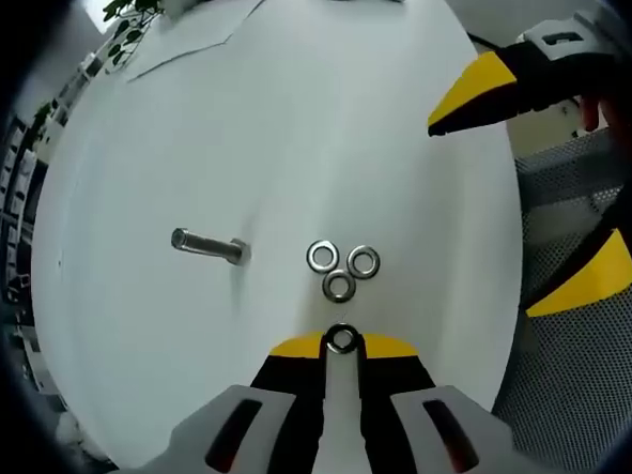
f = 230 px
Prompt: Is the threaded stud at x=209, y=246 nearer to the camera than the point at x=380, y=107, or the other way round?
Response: the threaded stud at x=209, y=246

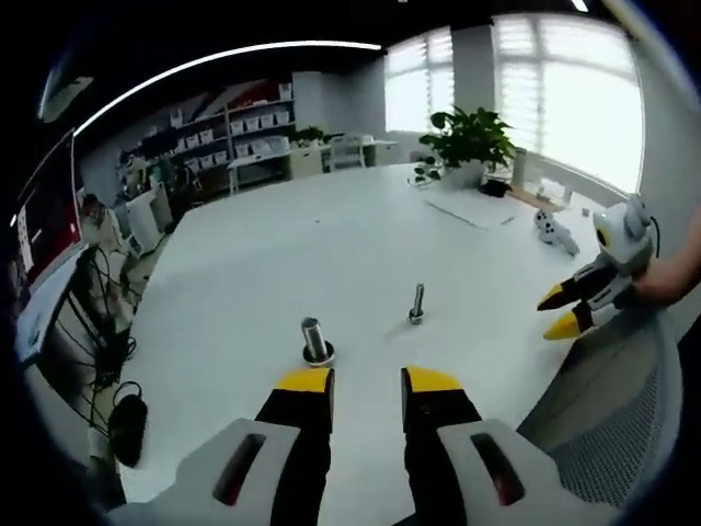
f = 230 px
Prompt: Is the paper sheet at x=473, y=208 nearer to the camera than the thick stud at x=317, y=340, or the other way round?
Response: the thick stud

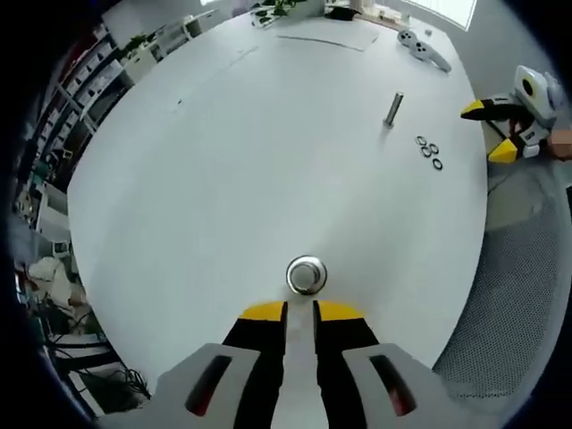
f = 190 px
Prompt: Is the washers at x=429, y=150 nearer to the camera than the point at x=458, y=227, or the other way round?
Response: the point at x=458, y=227

